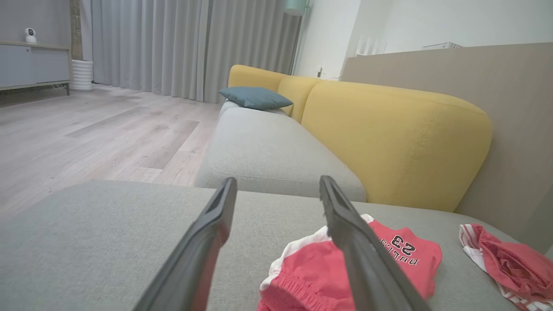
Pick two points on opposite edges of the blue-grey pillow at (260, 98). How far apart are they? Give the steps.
True size ≈ 53.7 cm
Edges: (225, 97), (288, 99)
Size in the image = √((288 - 225)² + (99 - 97)²) = 63 px
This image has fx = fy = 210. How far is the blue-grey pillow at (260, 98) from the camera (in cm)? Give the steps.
Distance = focal length × true size / size in the image = 210 × 53.7 / 63 = 179.0 cm
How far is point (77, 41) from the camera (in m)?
2.386
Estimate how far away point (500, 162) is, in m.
0.649
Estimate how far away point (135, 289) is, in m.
0.219
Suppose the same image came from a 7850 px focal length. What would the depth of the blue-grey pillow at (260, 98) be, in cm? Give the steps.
Distance = focal length × true size / size in the image = 7850 × 53.7 / 63 = 6691.2 cm
